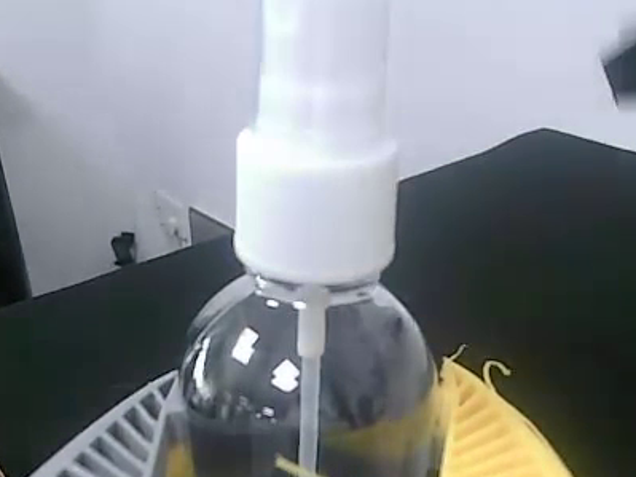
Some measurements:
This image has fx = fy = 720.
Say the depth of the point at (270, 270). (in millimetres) 105 millimetres
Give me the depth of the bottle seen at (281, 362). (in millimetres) 106 millimetres
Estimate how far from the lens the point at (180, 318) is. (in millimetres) 472 millimetres
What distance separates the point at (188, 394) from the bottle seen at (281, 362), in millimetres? 17 millimetres
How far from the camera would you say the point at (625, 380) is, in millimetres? 394 millimetres
